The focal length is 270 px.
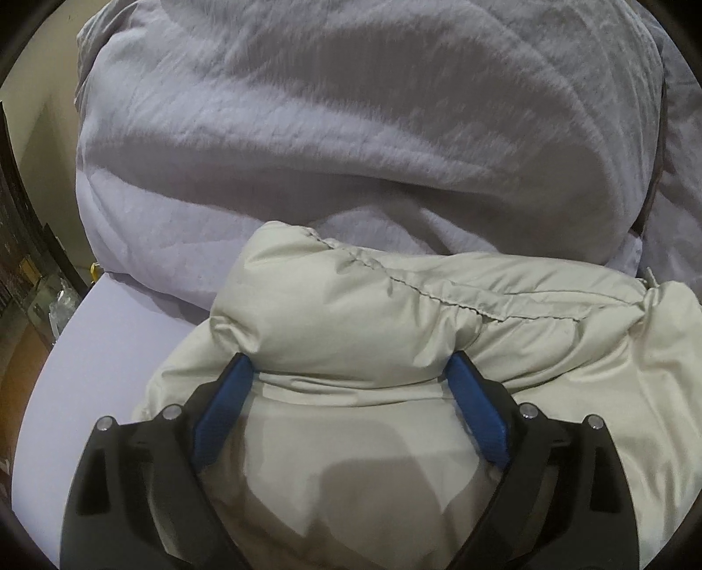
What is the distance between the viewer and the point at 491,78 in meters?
0.077

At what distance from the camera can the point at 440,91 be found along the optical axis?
9.1 cm

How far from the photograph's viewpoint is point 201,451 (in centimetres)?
5.9

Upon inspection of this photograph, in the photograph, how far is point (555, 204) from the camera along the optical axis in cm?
11.4

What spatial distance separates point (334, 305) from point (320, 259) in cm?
1.8

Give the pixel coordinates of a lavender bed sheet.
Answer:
(88, 351)

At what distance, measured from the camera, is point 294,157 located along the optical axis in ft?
0.409

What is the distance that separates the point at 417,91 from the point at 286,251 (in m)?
0.092

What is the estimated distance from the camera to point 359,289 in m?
0.101

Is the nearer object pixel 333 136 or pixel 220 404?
pixel 220 404

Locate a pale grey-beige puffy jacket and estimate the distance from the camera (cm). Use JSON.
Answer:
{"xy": [395, 316], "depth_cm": 10.0}

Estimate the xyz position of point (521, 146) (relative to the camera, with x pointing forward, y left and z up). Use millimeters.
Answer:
(97, -81, 66)

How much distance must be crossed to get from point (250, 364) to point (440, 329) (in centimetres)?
7.8

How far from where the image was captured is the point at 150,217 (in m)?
0.148

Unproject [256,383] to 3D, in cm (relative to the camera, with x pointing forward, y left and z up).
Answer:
(10.6, 4.0, -4.2)

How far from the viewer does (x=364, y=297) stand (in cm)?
10.0

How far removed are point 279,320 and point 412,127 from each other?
0.336ft

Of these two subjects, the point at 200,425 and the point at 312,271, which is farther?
the point at 312,271
